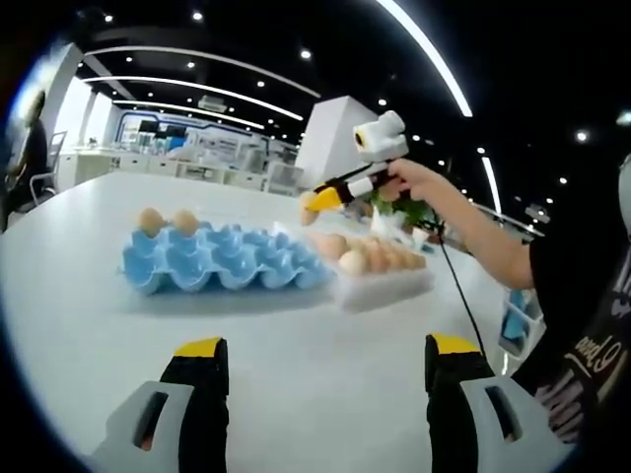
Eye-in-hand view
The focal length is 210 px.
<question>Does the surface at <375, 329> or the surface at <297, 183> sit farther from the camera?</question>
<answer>the surface at <297, 183></answer>
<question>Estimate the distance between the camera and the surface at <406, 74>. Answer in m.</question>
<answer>about 2.16m</answer>
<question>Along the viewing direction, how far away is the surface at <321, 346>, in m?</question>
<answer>about 0.17m</answer>
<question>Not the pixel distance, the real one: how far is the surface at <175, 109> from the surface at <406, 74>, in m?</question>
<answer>about 5.44m</answer>
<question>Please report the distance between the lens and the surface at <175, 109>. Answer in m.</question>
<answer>about 3.70m</answer>
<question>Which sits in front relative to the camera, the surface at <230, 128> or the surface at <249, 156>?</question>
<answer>the surface at <249, 156></answer>
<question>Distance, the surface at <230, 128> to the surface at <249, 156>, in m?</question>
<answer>about 2.32m</answer>
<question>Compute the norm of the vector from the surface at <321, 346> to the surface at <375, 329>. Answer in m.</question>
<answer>about 0.07m</answer>
